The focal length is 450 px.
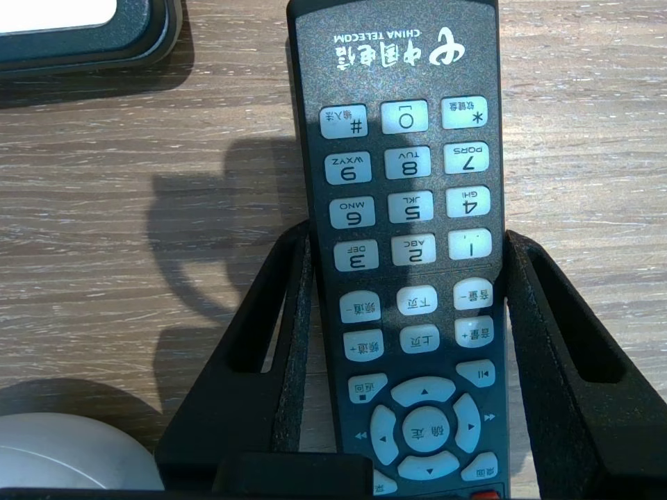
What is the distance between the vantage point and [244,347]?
0.309 feet

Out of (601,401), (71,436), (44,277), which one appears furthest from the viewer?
(44,277)

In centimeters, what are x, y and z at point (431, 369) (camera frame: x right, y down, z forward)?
(2.7, 3.2, 12.0)

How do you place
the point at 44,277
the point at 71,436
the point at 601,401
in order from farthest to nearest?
the point at 44,277 > the point at 71,436 > the point at 601,401

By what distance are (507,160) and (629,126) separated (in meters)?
0.04

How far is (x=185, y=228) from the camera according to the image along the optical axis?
13.2 centimetres

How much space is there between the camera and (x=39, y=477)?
96 mm

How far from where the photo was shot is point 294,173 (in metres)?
0.13

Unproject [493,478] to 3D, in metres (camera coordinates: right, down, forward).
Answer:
(0.045, 0.065, 0.123)

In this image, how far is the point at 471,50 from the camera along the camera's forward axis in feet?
0.35

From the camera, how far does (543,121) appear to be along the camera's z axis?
0.13 metres

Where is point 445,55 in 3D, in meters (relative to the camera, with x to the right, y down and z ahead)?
(0.027, -0.047, 0.107)

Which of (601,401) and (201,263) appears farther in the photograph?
(201,263)

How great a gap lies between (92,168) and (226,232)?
1.59 inches

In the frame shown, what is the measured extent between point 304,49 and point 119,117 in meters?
0.06

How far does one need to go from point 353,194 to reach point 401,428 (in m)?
0.06

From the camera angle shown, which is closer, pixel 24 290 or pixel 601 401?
pixel 601 401

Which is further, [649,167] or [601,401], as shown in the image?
[649,167]

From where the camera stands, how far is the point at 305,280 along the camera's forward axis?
11.2 centimetres

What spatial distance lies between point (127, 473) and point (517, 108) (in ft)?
0.46

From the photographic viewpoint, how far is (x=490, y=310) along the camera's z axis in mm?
118

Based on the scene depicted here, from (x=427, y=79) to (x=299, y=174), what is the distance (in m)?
0.04

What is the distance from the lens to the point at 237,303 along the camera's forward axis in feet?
0.44
